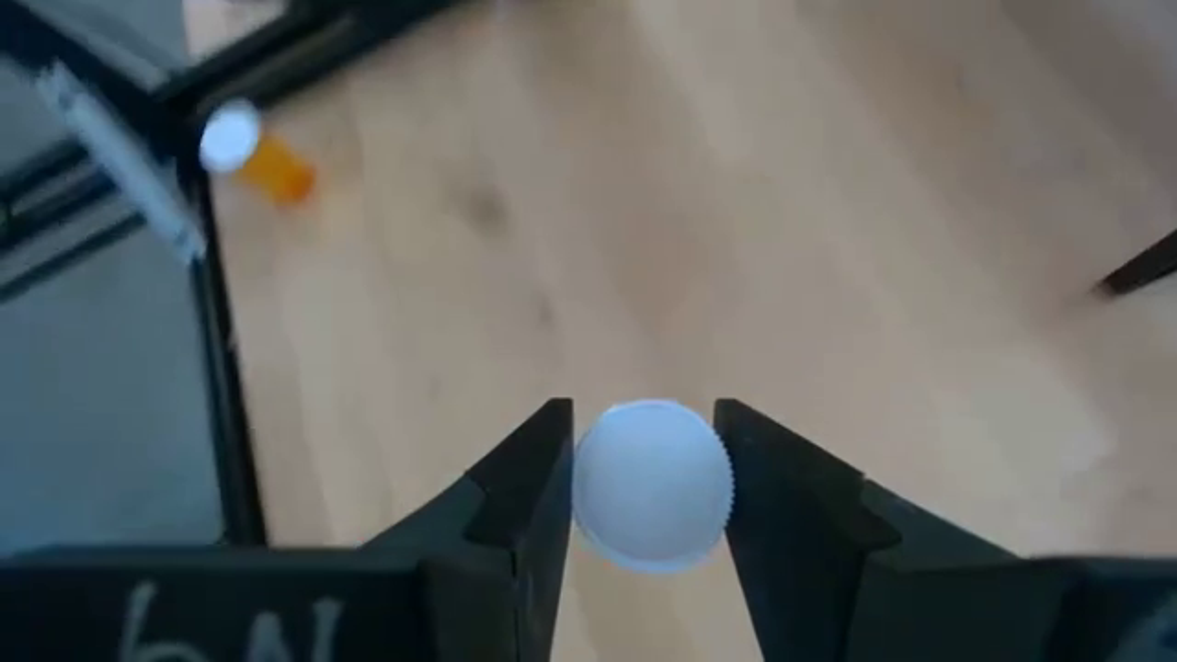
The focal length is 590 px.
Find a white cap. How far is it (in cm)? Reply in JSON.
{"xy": [655, 482], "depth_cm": 9.0}
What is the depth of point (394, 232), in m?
0.435
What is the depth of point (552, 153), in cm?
42.0
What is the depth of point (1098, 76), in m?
0.338
